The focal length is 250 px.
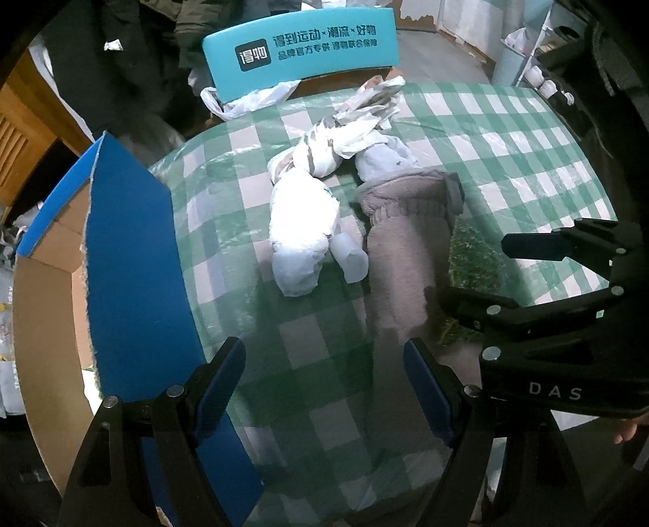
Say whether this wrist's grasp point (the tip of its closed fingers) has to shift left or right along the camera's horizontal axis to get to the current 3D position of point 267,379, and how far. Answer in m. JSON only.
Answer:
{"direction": "left", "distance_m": 0.041}

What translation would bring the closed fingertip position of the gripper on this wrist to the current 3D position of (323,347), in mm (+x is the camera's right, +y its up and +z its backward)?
(1, -20, -47)

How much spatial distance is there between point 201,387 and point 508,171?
34.9 centimetres

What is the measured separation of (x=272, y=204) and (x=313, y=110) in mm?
141

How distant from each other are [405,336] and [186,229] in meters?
0.20

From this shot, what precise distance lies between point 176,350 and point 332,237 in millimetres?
141

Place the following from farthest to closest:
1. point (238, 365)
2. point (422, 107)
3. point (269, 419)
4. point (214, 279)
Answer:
point (422, 107) > point (214, 279) > point (269, 419) > point (238, 365)

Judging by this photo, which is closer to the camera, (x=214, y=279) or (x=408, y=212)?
(x=408, y=212)

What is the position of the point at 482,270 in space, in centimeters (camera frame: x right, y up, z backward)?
(10.5, 0.2, -14.0)

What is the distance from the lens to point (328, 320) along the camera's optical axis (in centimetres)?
18.4

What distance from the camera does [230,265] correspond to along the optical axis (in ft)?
0.62

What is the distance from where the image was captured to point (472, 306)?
0.341 feet

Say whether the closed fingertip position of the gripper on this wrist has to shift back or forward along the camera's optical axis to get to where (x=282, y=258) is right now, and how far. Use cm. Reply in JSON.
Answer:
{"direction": "forward", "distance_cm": 3.2}

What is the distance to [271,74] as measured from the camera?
30.7cm

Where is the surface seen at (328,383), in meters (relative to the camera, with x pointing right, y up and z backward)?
(0.004, -0.081, -0.169)

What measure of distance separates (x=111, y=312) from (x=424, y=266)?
18.4 centimetres

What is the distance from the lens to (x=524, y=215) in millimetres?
209

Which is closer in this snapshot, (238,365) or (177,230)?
(238,365)

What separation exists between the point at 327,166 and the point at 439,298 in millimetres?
135

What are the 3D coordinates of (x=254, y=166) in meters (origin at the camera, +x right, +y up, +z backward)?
(-0.066, 0.103, -0.217)

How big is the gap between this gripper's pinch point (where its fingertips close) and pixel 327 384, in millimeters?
60

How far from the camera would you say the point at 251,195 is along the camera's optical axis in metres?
0.21

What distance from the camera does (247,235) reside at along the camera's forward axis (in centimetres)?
19.7

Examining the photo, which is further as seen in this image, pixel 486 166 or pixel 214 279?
pixel 486 166

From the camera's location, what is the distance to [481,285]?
0.14m

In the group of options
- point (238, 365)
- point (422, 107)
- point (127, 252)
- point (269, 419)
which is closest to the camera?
point (238, 365)

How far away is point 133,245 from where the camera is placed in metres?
0.13
